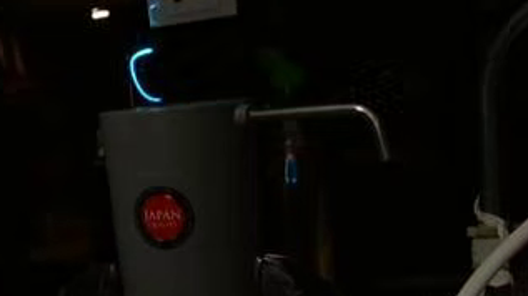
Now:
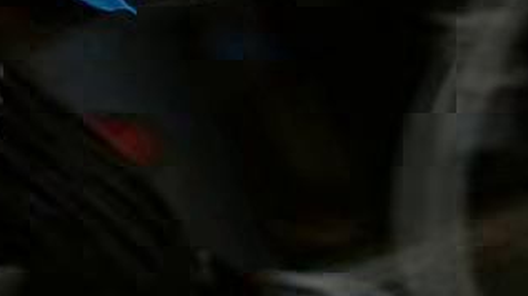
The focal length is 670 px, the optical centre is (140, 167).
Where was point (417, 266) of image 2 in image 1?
out of view
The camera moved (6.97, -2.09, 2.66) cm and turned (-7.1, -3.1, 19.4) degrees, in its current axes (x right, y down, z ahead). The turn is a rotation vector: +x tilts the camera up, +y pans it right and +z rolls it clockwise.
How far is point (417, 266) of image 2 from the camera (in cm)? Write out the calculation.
In image 1: out of view, so can't triangulate
Estimated depth ≈ 46.3 cm
